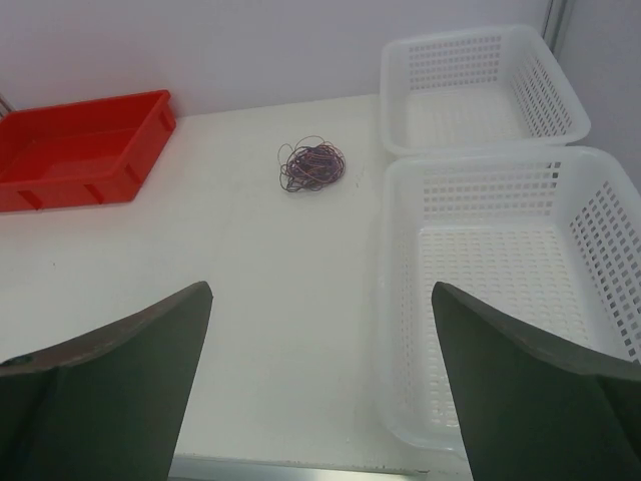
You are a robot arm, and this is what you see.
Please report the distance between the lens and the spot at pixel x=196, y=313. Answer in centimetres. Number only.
12.8
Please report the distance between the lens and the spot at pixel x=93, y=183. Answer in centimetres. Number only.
69.4
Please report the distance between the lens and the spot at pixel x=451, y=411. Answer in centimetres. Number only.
40.1
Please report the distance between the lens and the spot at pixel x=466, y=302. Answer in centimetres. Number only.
11.5
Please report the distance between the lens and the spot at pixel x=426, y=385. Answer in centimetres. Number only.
42.4
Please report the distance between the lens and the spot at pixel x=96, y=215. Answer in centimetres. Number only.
73.3
